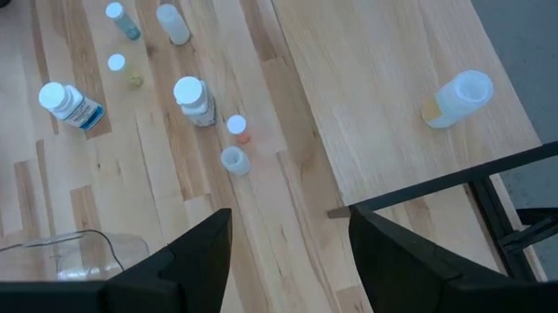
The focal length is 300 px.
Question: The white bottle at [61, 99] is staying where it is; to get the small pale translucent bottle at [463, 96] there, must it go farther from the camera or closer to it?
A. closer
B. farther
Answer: B

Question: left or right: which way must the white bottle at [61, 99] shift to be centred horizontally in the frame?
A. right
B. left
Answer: A

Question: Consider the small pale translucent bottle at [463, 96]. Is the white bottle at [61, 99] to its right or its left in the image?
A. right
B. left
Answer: B

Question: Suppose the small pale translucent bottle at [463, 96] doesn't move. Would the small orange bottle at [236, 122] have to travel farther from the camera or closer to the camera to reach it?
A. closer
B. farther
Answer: A

